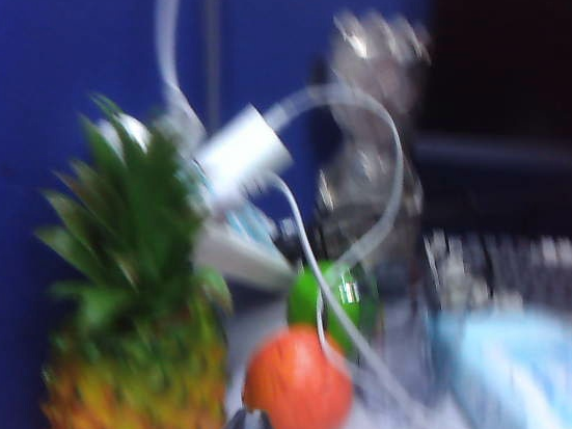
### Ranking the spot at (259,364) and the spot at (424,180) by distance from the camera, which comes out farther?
the spot at (424,180)

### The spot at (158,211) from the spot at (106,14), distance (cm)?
16.4 centimetres

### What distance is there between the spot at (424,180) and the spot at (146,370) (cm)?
34.6 centimetres

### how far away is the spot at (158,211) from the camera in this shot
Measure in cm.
22.7 centimetres

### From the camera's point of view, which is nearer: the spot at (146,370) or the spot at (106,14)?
the spot at (146,370)

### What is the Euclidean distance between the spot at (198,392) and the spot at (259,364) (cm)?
7.1 centimetres

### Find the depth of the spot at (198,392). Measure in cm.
26.3 centimetres

